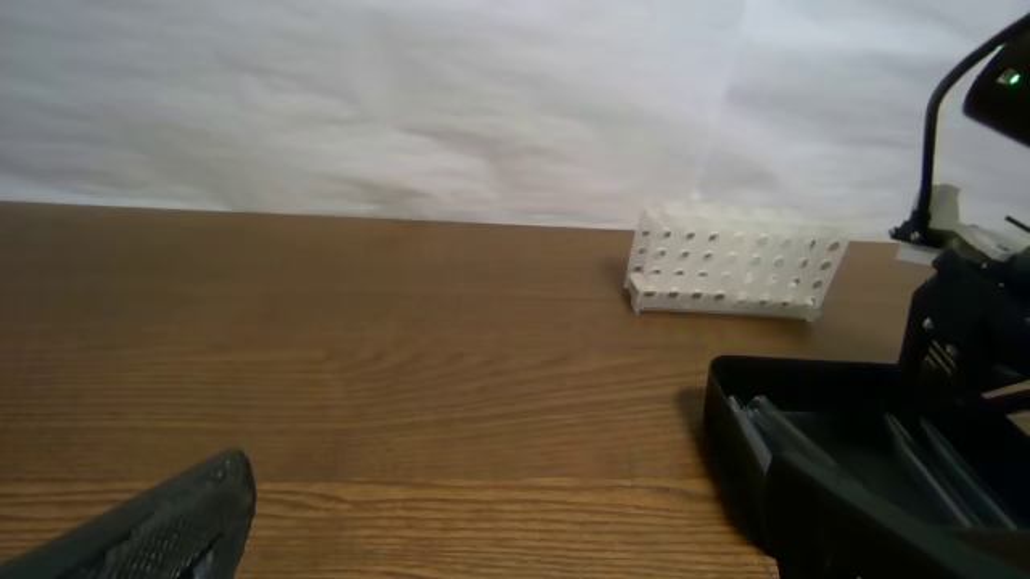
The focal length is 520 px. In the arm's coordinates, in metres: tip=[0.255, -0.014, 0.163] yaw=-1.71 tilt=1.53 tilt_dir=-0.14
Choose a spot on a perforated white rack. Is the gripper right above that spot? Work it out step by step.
Perforated white rack: at (725, 259)
Where the gripper would land: below the picture
Error right in the picture ≈ 0.186 m
Error up in the picture ≈ 0.368 m
Picture right, in the arm's axes = (cos(yaw), sin(yaw)) = (cos(-1.71), sin(-1.71)) = (-0.139, -0.990)
Picture up, in the arm's axes = (-sin(yaw), cos(yaw)) = (0.990, -0.139)
Move = error right × picture right + error up × picture up = 0.186 × (-0.139, -0.990) + 0.368 × (0.990, -0.139) = (0.338, -0.235) m
Goal = tip + move = (0.255, -0.014) + (0.338, -0.235) = (0.593, -0.249) m
Distance to move = √(0.338² + (-0.235)²) = 0.412 m
Lined up (within 0.02 m)? 0.412 ≥ 0.02, so no
